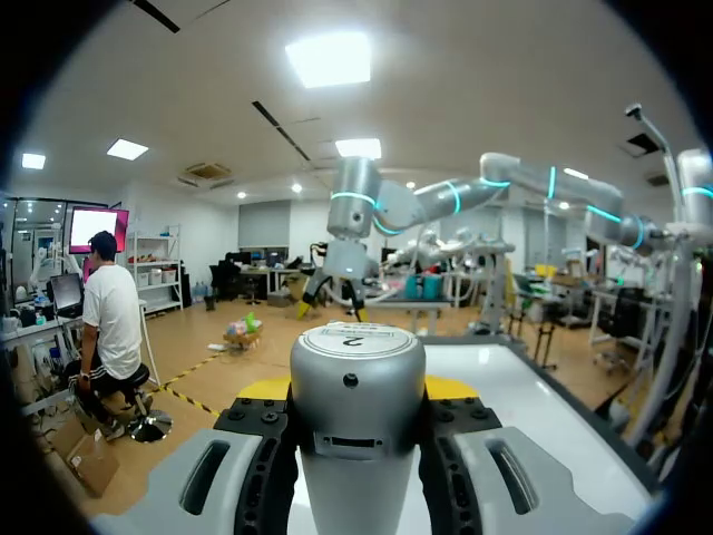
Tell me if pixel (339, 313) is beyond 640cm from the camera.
Nope
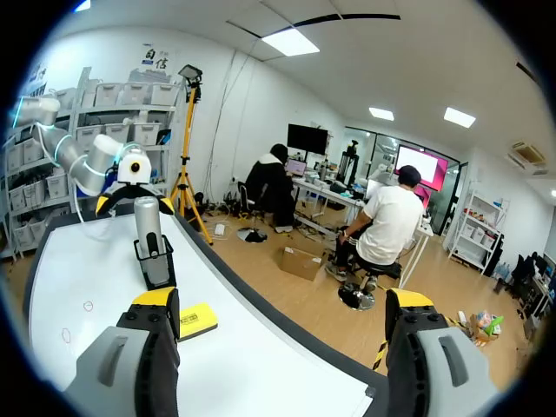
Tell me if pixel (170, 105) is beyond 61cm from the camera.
Yep
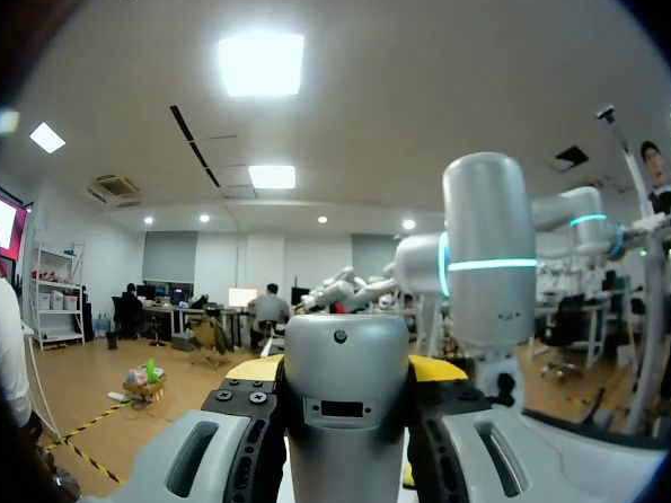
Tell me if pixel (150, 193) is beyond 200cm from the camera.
Yep
